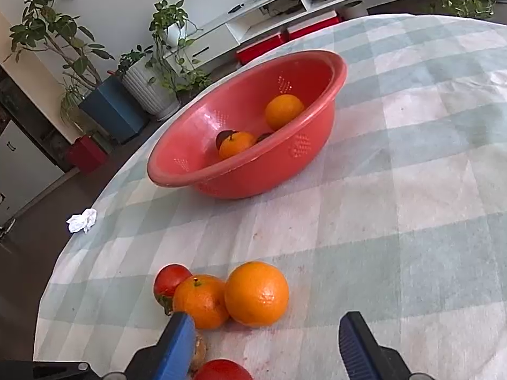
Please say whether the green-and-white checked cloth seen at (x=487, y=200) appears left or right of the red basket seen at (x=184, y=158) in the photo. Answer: Right
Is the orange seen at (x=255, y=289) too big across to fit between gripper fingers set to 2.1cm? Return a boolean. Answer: True
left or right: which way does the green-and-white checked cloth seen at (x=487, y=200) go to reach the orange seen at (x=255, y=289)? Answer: Left
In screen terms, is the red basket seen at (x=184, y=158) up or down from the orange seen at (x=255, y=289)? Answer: Up
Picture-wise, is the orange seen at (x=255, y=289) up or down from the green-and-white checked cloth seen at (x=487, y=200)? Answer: Down
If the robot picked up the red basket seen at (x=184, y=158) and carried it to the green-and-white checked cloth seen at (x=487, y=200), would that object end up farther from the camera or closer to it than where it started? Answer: Closer
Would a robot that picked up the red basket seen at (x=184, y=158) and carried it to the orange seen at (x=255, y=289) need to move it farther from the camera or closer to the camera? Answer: Closer
